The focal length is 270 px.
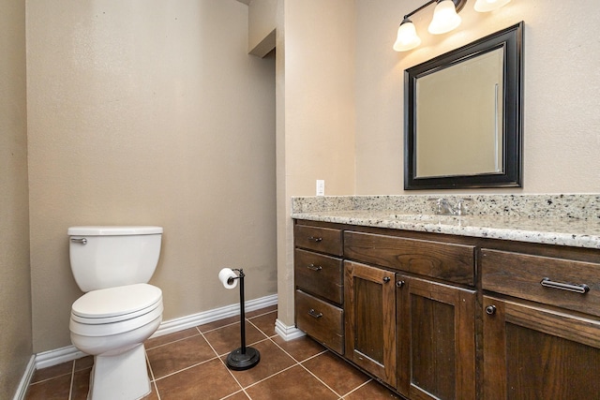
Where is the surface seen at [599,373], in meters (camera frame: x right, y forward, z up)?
(0.79, 0.71, -0.45)

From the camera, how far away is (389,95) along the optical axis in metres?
1.87

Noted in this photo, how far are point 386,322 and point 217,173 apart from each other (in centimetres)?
154

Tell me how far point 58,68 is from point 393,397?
2472 millimetres

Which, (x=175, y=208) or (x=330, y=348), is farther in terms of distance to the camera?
(x=175, y=208)

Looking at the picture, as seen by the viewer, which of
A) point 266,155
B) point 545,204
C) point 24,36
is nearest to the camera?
point 545,204

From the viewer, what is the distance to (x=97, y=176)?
165 centimetres

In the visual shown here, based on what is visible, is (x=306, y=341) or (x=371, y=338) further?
(x=306, y=341)

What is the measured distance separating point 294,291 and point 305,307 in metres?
0.13

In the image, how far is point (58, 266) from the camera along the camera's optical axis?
156cm

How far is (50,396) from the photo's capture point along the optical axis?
4.25 feet

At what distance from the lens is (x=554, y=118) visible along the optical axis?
1190 mm

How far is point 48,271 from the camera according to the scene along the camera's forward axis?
5.05 feet

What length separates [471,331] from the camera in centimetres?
94

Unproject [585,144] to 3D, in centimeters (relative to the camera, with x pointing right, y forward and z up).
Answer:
(118, 112, 23)

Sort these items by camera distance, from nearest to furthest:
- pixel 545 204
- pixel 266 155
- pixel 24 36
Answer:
pixel 545 204 < pixel 24 36 < pixel 266 155

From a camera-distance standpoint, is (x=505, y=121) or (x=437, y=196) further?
(x=437, y=196)

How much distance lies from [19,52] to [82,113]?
35 centimetres

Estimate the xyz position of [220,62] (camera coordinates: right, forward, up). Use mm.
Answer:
(-608, 2070, 1057)

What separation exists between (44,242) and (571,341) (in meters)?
2.33

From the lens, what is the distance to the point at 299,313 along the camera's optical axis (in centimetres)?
177

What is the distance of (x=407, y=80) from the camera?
174cm

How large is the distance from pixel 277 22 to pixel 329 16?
1.35ft
